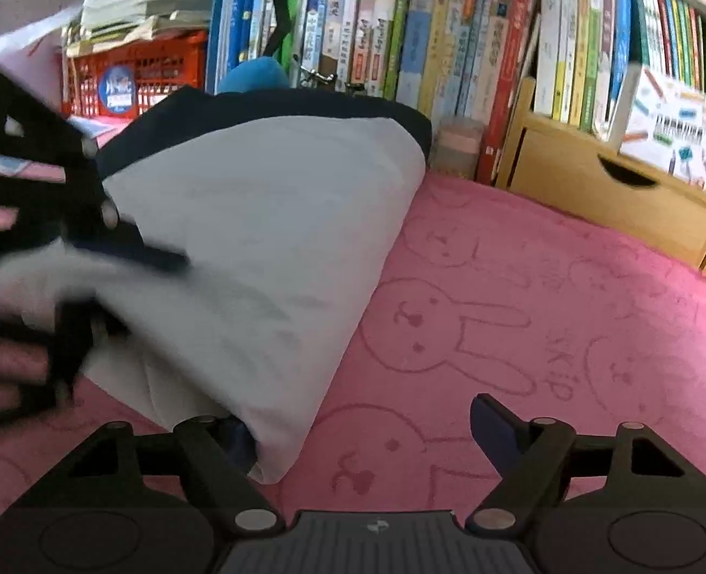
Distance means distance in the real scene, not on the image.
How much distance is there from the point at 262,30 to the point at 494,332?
1.368 feet

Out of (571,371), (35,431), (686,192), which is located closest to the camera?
(35,431)

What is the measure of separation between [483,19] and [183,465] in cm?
44.8

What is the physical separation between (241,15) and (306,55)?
97 millimetres

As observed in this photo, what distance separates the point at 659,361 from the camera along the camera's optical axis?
0.724 feet

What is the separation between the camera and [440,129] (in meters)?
0.405

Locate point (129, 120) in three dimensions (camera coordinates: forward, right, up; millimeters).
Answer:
(507, -333, 247)

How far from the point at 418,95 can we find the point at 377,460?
402 mm

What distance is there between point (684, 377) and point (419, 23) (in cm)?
43.3

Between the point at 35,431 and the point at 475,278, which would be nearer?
the point at 35,431

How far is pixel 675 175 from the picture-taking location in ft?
1.002

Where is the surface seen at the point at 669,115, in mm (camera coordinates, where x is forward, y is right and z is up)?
(280, 300, 171)

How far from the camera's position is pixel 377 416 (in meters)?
0.178

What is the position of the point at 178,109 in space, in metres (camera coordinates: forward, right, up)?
(0.293, -0.145, 0.146)

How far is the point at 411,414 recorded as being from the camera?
0.181 meters

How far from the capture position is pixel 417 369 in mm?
203

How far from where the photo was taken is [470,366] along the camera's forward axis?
0.680ft

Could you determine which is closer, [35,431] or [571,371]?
[35,431]

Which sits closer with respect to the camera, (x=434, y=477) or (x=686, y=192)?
(x=434, y=477)

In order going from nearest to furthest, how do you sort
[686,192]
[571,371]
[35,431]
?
[35,431], [571,371], [686,192]

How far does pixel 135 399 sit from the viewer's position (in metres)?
0.158

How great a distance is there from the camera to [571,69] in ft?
1.170
